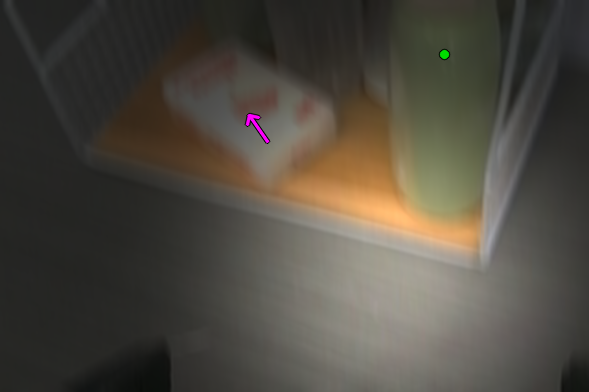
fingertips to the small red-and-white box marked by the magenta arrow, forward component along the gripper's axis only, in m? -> 0.310
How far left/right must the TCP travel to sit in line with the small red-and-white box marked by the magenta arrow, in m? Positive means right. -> -0.080
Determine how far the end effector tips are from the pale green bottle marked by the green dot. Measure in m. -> 0.250
